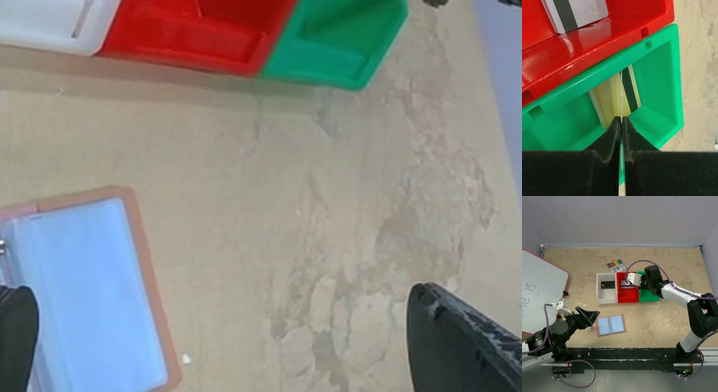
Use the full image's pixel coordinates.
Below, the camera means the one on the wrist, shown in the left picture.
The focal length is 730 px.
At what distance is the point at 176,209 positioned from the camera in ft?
1.332

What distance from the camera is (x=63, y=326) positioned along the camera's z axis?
32.5cm

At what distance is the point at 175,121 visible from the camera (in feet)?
1.384

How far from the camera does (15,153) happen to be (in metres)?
0.337

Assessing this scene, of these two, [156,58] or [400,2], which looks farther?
[400,2]

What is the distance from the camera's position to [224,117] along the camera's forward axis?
17.87 inches

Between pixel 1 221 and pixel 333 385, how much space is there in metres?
0.250

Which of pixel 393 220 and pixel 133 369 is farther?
pixel 393 220

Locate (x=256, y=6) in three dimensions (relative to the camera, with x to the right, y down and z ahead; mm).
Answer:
(-3, -112, 427)

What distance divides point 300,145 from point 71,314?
0.756 feet

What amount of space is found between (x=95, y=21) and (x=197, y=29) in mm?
67

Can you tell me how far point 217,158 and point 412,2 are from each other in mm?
360

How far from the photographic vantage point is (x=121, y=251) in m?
0.360

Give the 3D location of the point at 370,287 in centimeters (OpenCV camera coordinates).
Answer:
(8.0, 6.7, 53.4)

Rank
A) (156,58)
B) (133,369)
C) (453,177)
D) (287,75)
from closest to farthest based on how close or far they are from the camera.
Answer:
(133,369)
(156,58)
(287,75)
(453,177)

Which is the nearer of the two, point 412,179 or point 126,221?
point 126,221

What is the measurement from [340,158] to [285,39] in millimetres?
134

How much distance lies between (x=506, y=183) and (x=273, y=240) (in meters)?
0.409

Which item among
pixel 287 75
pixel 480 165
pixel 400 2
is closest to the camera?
pixel 287 75

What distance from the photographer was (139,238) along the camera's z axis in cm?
37.6

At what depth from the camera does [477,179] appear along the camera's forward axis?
72.7 centimetres

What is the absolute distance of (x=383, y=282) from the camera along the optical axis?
1.803 ft

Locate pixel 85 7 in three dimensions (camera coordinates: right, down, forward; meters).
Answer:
(-0.080, -0.086, 0.329)
